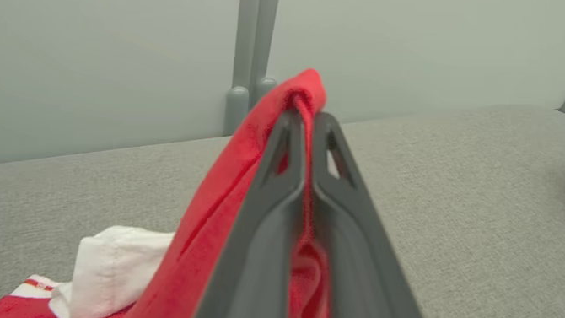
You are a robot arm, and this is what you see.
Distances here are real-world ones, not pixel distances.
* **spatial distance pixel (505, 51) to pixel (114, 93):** 80 cm
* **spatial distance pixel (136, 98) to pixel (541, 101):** 101 cm
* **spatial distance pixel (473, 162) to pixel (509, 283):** 15 cm
